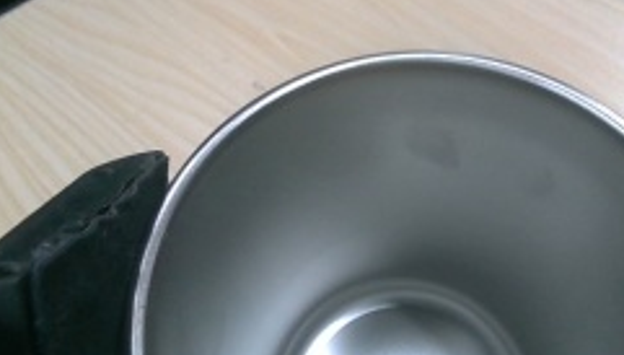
Operator: Which one's nearer, the point at (407, 37) or the point at (330, 335)? Tell me briefly.
Robot: The point at (330, 335), it seems.
Operator: What's the range from the camera to the point at (444, 263)? Tell me briefly.
Robot: Maybe 98 mm.
Operator: Can you measure the point at (407, 37) to the point at (330, 335)? Tell me briefly.
Robot: 267 mm
Operator: please estimate depth for the point at (557, 47)
Tell me briefly.
Robot: The point at (557, 47) sits about 315 mm away.
Operator: If you measured from the camera, how much farther would the point at (205, 29) be than the point at (405, 174)? Tell me briefly.
Robot: Roughly 273 mm.
Operator: Estimate the true distance between the point at (524, 11) and the point at (444, 263). Tell me briefly.
Robot: 287 mm
Operator: What is the depth value of the point at (524, 11)? Tell me briefly.
Robot: Depth: 336 mm.
